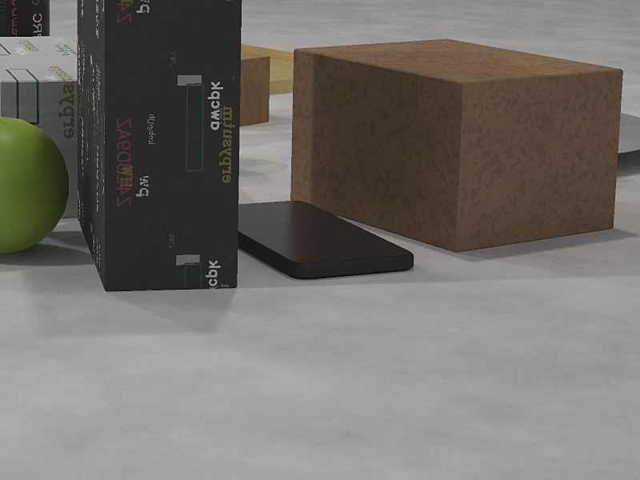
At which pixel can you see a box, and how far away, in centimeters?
(456,141), 94.5 centimeters

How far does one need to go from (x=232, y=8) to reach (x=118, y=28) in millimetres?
53

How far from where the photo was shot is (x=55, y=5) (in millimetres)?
2095

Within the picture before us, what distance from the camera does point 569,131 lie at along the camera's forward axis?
987mm

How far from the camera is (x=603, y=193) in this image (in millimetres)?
1011

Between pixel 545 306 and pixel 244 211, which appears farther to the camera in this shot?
pixel 244 211

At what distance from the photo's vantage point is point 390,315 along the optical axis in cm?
83.4

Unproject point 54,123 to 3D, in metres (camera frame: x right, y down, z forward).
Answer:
(-0.144, -0.063, 0.998)

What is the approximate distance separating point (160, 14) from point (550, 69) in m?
0.252

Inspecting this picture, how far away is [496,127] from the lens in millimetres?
955

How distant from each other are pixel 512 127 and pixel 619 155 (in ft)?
0.995

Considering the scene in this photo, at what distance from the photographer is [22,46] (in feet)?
3.697

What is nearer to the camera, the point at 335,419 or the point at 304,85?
the point at 335,419

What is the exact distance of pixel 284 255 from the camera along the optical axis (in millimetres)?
906

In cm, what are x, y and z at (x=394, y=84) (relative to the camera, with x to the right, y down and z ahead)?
(4.0, -8.3, 98.1)

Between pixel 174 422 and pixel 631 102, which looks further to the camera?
pixel 631 102

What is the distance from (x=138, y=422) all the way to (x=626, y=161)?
2.044 feet

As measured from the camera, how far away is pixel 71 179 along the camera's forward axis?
3.307 feet
